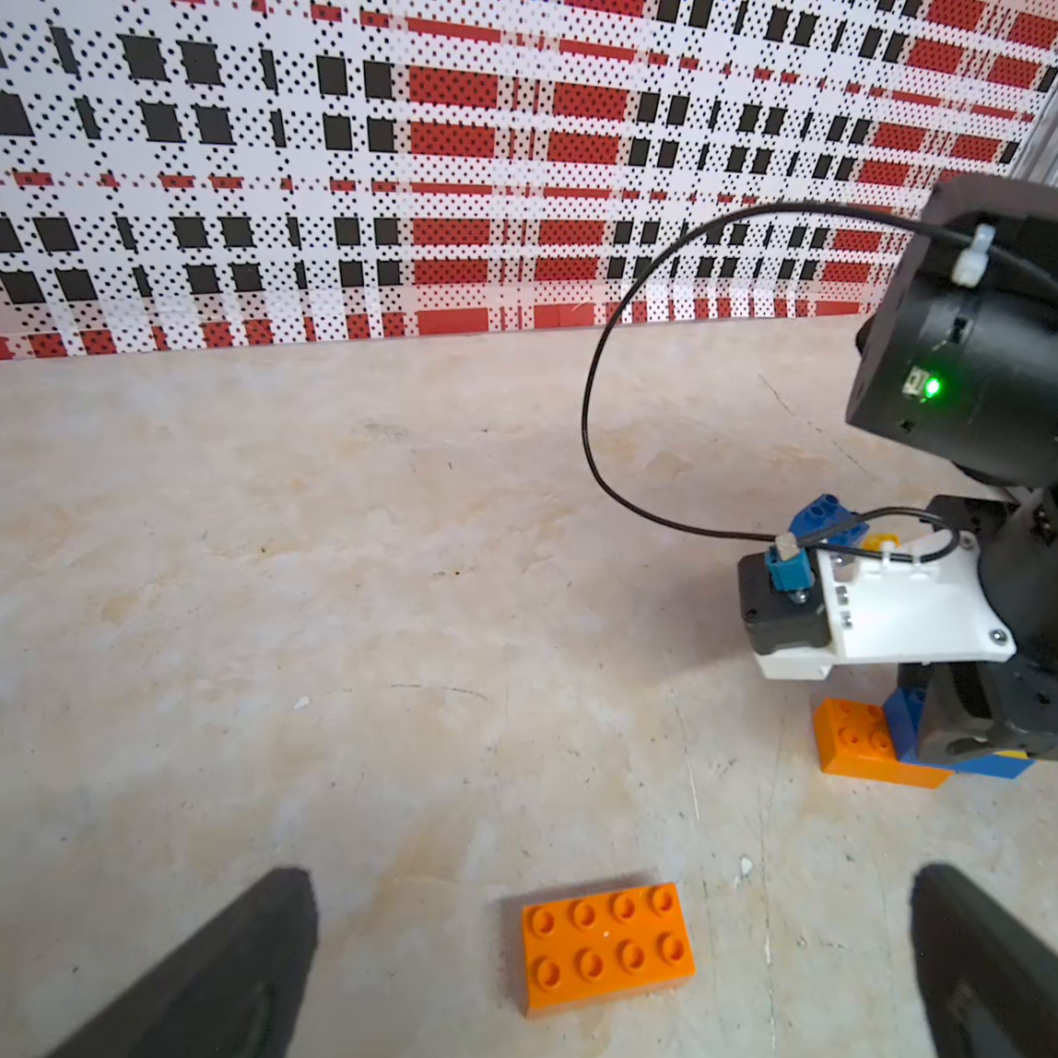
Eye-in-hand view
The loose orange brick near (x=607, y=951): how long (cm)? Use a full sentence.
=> The actual length of the loose orange brick near (x=607, y=951) is close to 6.2 cm.
